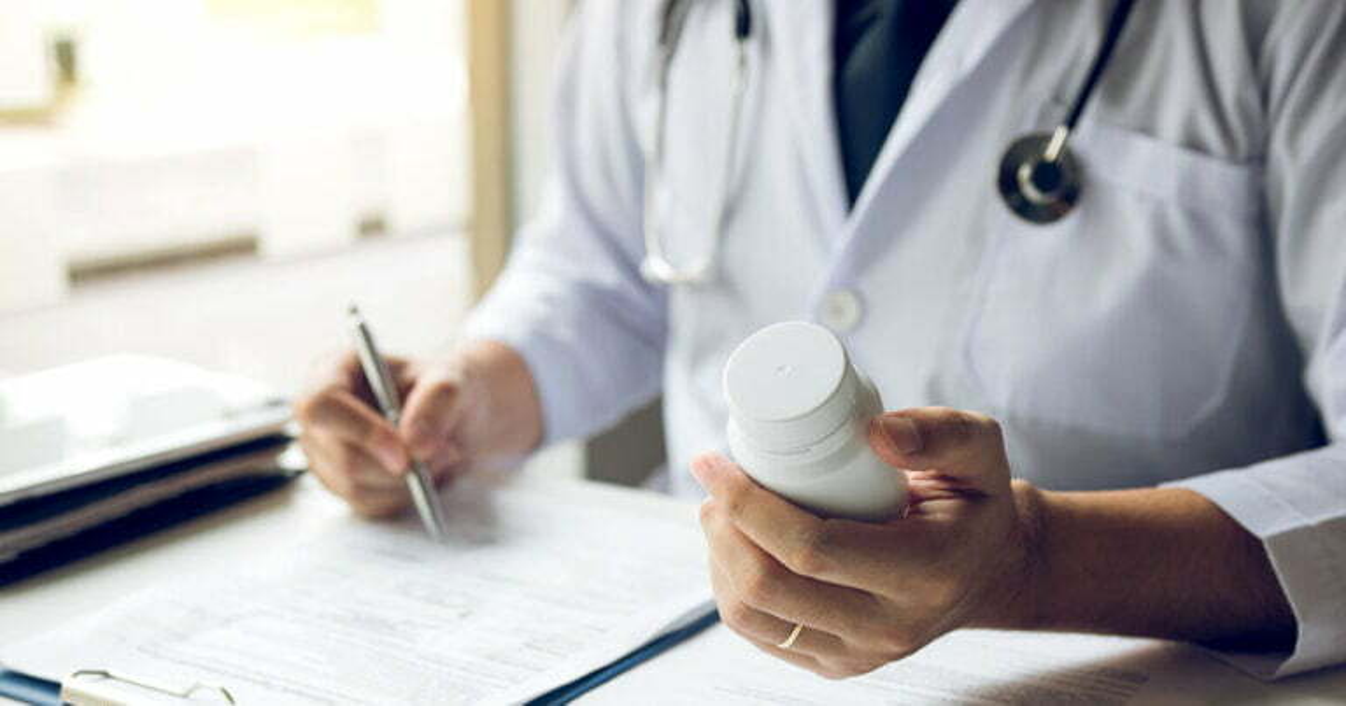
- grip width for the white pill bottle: 2.0 inches
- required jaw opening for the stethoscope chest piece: 1.6 inches
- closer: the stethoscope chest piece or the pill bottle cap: The pill bottle cap
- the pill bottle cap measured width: 1.6 inches
